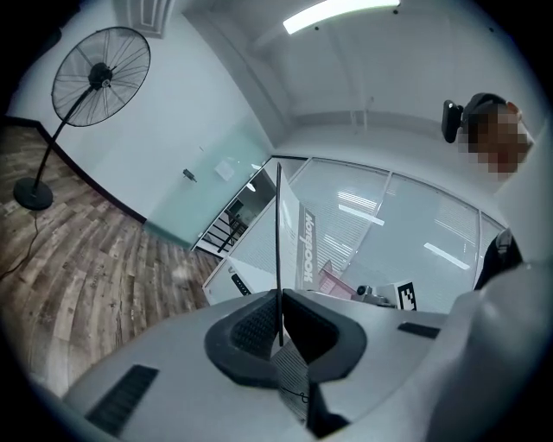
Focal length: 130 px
In this picture, how far from the camera is the spot at (374, 116) in metres? 1.4 m.
Camera-wise, the spot at (178, 186) or the spot at (194, 253), which is closer? The spot at (178, 186).
Which is farther out, the spot at (384, 164) or the spot at (308, 134)? The spot at (308, 134).
Which has the larger depth value, the spot at (384, 184) or the spot at (168, 186)? The spot at (168, 186).
What's the straight distance from the spot at (308, 134) over to the spot at (194, 253) in metres? 2.9 m.
What's the straight distance from the spot at (384, 164) over to the spot at (178, 186) in metres? 2.6 m.
